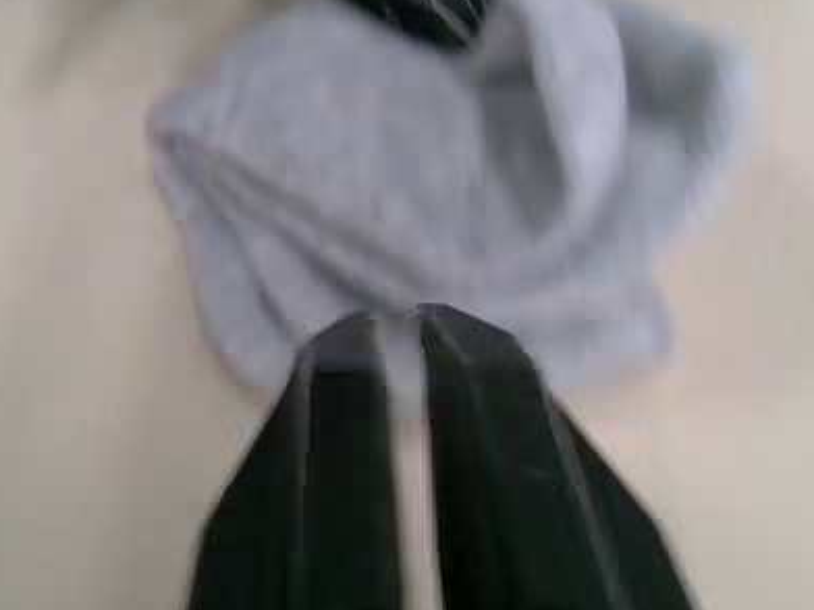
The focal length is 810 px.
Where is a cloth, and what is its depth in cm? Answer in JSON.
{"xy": [356, 169], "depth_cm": 14.6}
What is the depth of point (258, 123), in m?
0.16
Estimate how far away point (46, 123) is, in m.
0.19
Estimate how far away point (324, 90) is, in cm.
15.5
